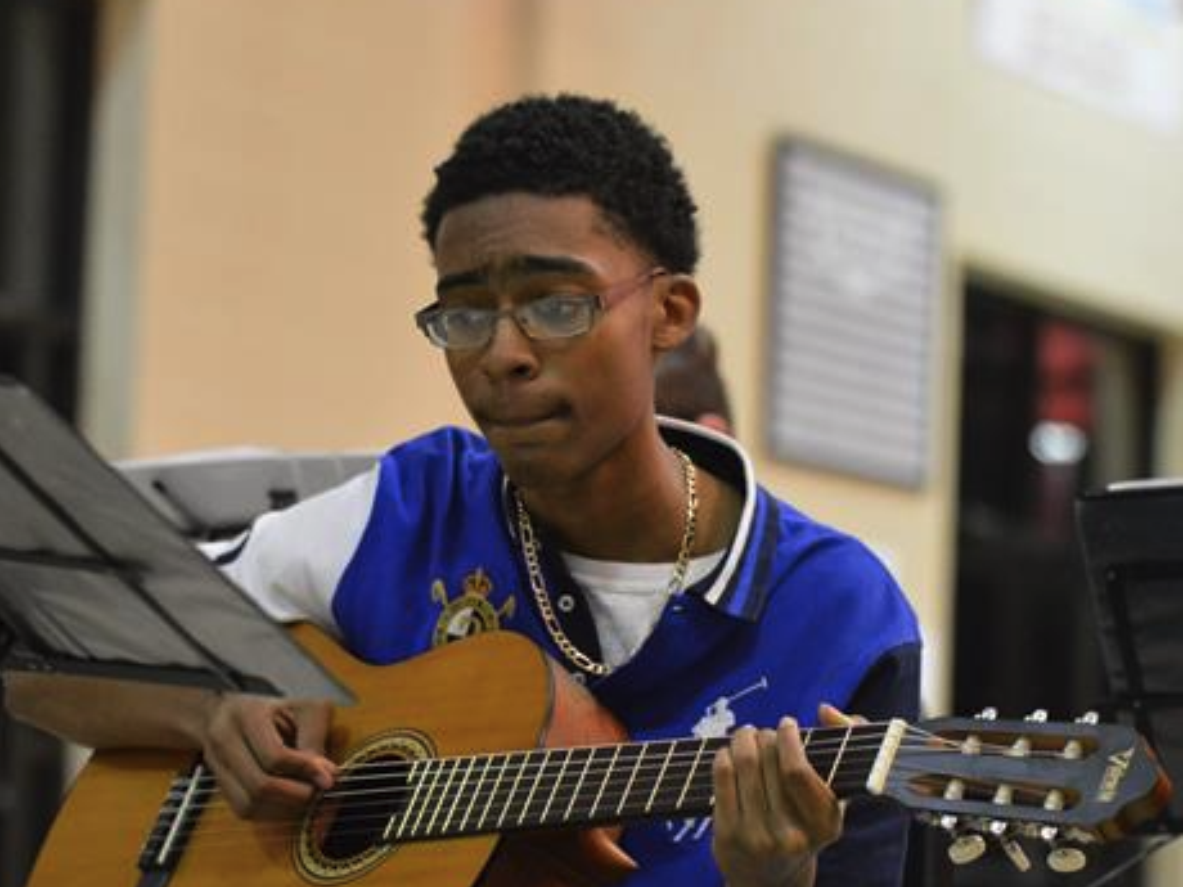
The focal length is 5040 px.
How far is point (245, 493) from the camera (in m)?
6.76
